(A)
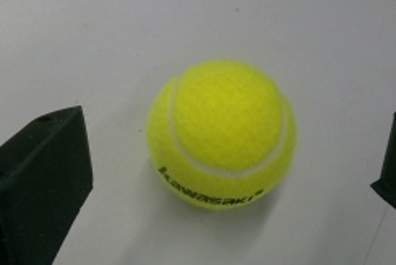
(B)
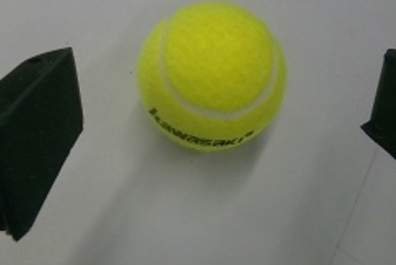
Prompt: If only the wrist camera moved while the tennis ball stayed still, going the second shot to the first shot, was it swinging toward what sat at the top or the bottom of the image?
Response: the top

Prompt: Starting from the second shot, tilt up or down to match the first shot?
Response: up

